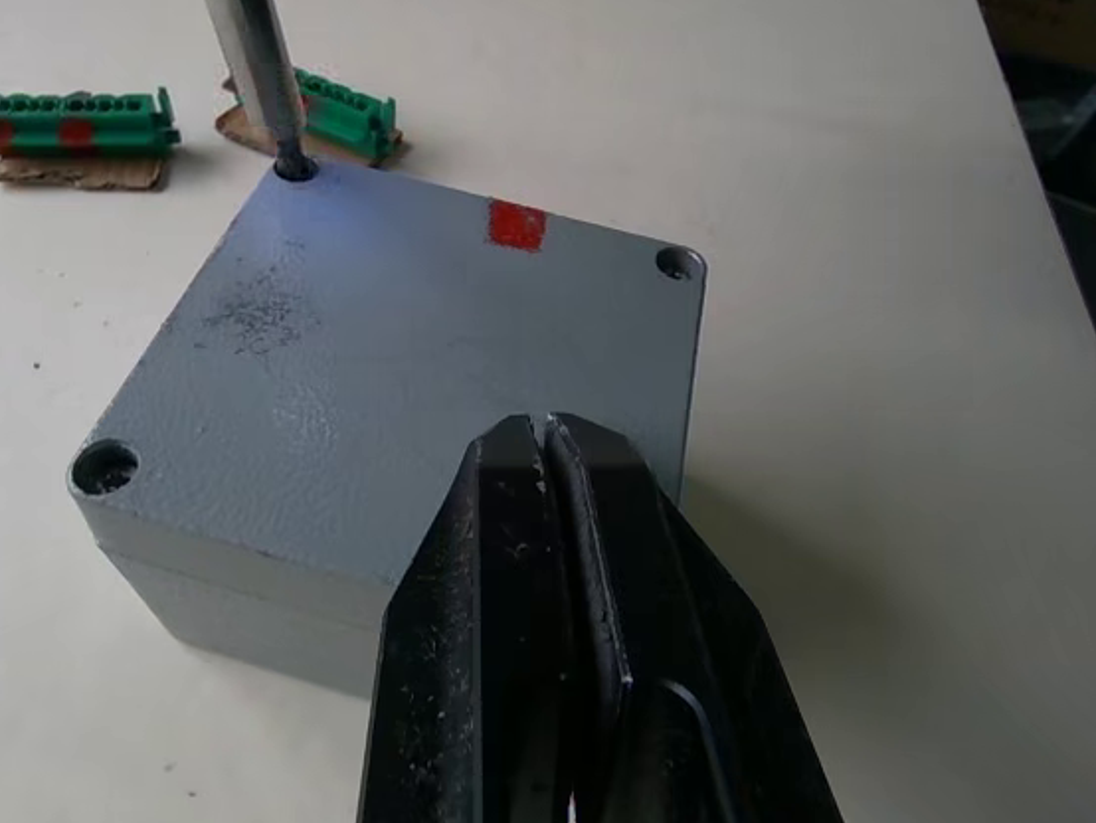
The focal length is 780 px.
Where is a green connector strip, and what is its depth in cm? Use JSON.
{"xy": [78, 123], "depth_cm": 19.7}
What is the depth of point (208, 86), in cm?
23.2
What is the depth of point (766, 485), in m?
0.173
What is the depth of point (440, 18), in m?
0.264
